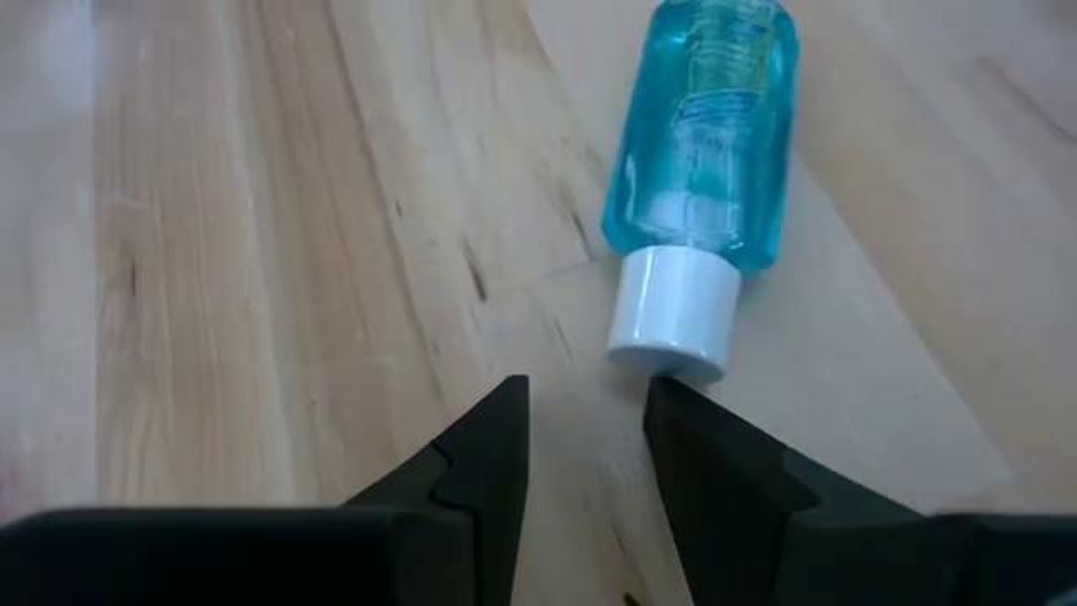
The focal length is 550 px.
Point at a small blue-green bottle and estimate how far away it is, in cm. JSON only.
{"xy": [697, 187], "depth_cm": 9.9}
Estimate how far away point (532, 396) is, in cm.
11.3
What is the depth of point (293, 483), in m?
0.112
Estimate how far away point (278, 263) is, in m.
0.133
